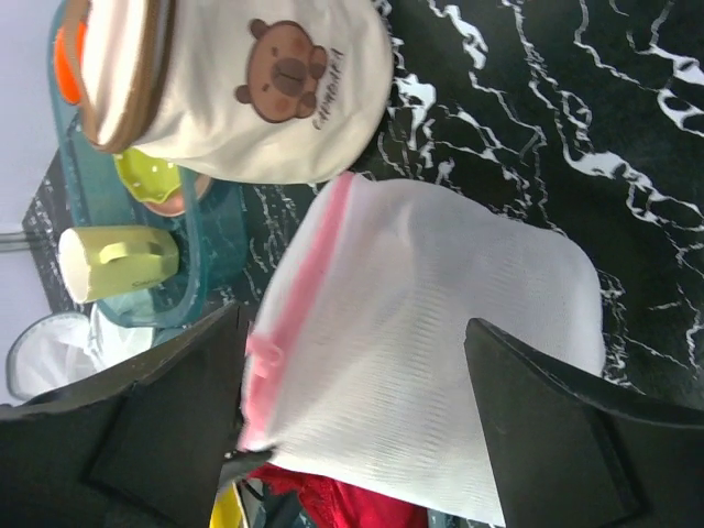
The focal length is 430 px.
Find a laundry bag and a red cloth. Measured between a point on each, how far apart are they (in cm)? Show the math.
Laundry bag: pixel (238, 90), depth ≈ 27.0 cm
Red cloth: pixel (336, 505), depth ≈ 32.9 cm
Gap across the image ≈ 30.0 cm
Depth gap = 32.9 − 27.0 = 5.9 cm
Distance = √(gap across the image² + depth gap²) = √(30.0² + 5.9²) = 30.6 cm
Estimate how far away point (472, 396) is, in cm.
17.5
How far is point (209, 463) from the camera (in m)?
0.119
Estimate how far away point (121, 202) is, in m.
0.560
